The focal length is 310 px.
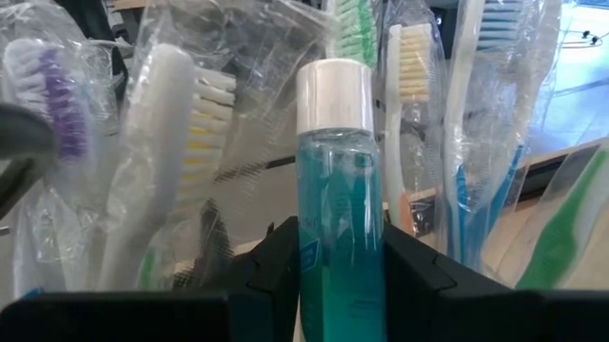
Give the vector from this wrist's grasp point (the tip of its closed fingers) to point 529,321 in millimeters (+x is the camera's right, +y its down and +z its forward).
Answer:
(17, -1, -72)

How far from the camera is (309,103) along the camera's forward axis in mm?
87

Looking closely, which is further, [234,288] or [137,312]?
[234,288]

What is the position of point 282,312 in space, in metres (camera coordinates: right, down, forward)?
(-0.005, 0.030, 0.065)

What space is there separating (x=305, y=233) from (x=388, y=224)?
1.07 inches

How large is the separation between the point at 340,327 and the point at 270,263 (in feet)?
0.08

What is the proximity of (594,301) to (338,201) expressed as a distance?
0.178 ft

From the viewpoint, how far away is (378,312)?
7.8cm

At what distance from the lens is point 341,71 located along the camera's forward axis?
89mm

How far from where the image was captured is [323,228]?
81mm

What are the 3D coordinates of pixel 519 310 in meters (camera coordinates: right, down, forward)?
(0.027, 0.018, 0.039)

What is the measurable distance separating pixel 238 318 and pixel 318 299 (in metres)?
0.04

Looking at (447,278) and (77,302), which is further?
(447,278)

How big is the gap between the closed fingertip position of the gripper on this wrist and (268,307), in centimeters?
6.0

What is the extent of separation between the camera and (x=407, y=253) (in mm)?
75

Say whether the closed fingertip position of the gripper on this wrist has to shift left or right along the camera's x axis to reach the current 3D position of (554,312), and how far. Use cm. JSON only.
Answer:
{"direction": "right", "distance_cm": 1.9}

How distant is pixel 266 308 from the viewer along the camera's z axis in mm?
51

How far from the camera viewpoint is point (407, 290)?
0.07 metres

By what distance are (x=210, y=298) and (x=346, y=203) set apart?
5.3 cm

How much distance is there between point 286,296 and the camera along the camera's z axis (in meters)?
0.07

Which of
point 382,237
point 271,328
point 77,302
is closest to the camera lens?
point 77,302

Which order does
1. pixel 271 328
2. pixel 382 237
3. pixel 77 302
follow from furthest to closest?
pixel 382 237, pixel 271 328, pixel 77 302

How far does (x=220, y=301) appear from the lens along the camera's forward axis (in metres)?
0.03

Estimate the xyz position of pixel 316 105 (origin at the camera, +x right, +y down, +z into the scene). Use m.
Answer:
(0.003, -0.019, 0.087)

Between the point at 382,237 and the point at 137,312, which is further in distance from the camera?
the point at 382,237
